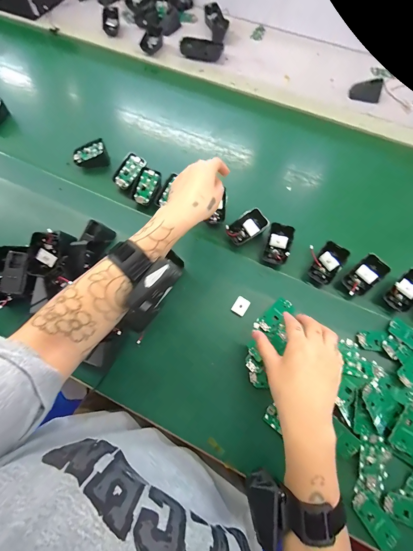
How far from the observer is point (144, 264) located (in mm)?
330

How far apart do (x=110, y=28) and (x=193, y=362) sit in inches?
34.94

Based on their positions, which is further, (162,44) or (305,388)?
(162,44)

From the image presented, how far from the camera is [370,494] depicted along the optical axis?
0.350 meters

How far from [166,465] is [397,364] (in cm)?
35.8

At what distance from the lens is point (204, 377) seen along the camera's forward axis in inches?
20.02

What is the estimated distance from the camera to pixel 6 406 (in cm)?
21.9

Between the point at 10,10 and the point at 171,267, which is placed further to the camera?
the point at 10,10

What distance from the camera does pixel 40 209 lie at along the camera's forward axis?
0.527 metres

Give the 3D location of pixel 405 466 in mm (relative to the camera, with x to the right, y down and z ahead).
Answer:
(265, 254, 359)

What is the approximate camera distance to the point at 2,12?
0.769 meters

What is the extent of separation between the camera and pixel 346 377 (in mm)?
389

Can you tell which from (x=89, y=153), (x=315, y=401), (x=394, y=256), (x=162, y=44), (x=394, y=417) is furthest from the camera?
(x=162, y=44)

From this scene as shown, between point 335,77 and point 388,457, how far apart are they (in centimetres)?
80.2

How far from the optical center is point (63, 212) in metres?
0.529

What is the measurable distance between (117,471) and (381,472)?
0.346m

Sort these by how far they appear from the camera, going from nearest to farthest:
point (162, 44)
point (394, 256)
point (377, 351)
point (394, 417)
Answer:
point (394, 417) < point (377, 351) < point (394, 256) < point (162, 44)

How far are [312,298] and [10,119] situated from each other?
0.764m

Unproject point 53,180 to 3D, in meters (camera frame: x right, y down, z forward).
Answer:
(-0.293, -0.183, 0.517)

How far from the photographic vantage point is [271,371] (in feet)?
1.057

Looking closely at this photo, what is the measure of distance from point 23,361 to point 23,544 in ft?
0.436

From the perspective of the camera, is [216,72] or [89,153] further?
[216,72]

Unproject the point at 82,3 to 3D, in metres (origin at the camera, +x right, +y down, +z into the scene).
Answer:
(-0.369, -0.810, 0.803)
